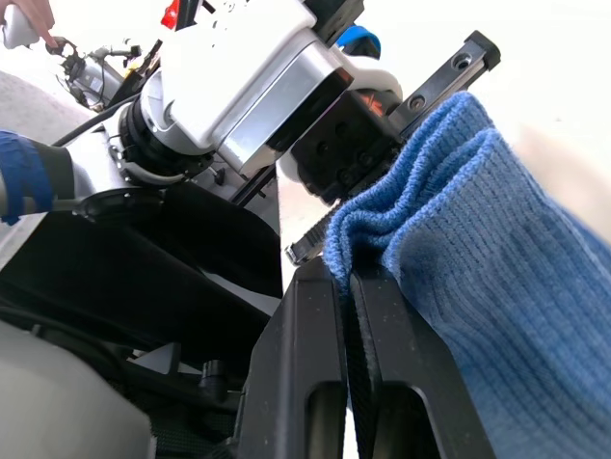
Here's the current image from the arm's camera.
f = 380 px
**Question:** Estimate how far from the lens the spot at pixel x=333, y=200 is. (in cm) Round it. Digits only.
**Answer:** 15

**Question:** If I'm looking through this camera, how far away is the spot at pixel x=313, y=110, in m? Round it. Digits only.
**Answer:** 0.11

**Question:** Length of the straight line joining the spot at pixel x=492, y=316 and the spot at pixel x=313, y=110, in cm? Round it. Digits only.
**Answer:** 8

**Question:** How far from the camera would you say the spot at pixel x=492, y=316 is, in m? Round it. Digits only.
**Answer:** 0.09

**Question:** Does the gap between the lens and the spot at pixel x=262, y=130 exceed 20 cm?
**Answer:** No.

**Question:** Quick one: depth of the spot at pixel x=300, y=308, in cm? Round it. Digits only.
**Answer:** 7

